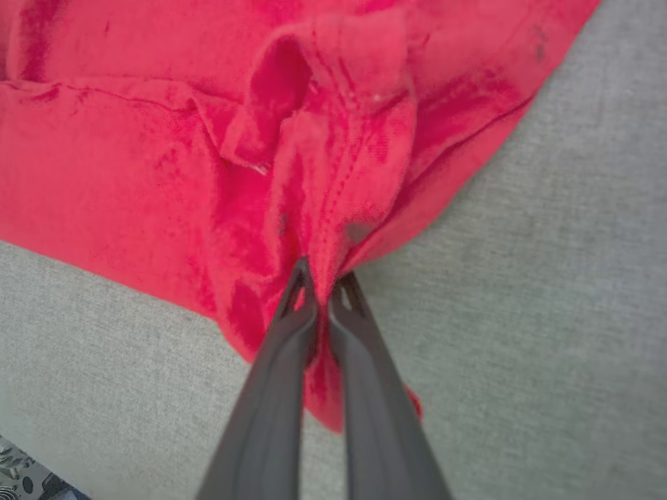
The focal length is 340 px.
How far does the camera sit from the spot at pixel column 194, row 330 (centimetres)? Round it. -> 15 centimetres
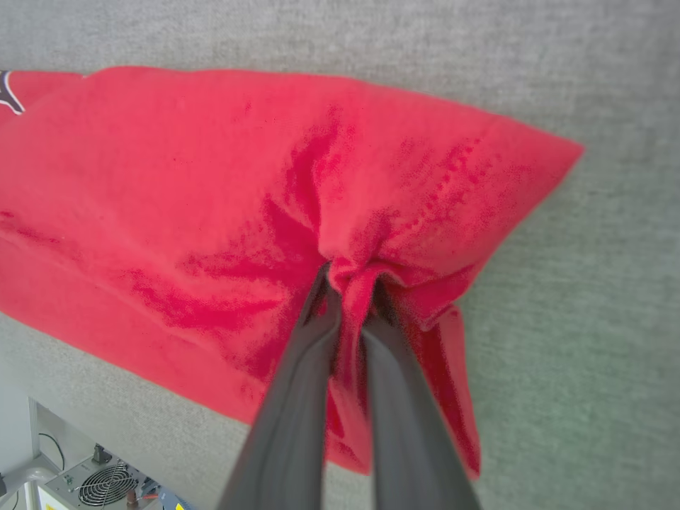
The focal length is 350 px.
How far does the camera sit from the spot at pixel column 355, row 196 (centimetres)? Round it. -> 10 centimetres
